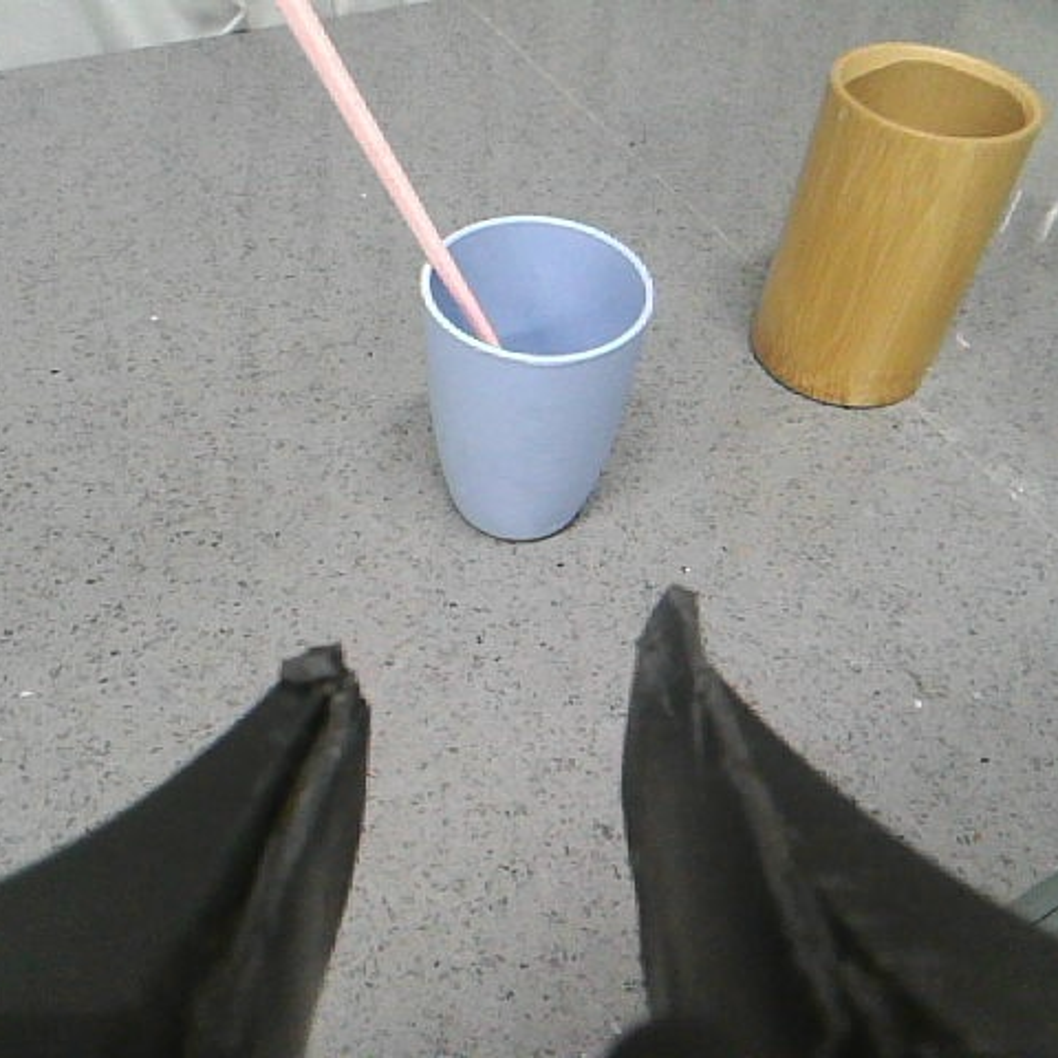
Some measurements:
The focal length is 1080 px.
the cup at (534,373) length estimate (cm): 11.7
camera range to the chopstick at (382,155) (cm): 33.4
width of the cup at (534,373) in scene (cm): 7.1
